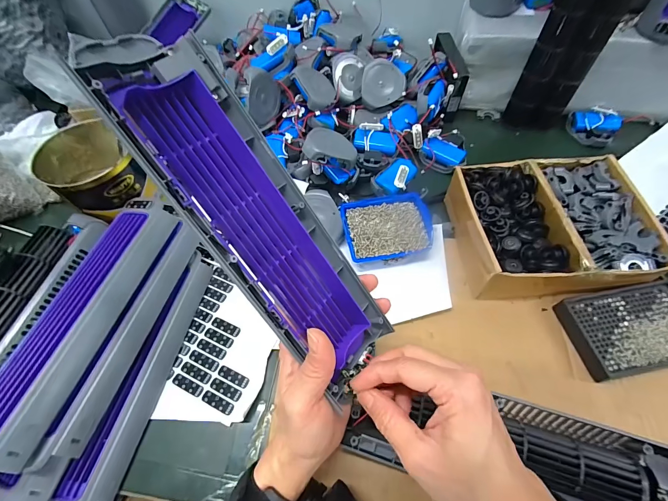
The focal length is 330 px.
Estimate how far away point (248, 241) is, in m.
0.21
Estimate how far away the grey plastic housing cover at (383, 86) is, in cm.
55.5
